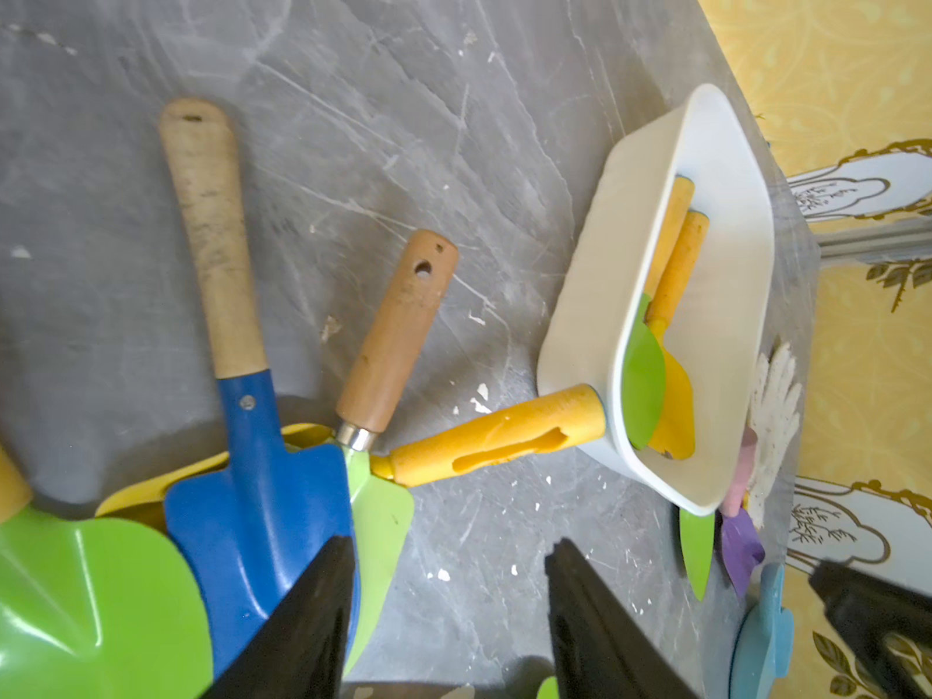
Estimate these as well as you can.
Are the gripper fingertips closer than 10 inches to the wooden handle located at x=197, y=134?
Yes
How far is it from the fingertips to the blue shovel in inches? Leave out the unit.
3.4
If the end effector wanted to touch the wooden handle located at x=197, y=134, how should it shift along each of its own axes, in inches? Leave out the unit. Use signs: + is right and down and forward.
(-3.2, -3.4, 3.2)
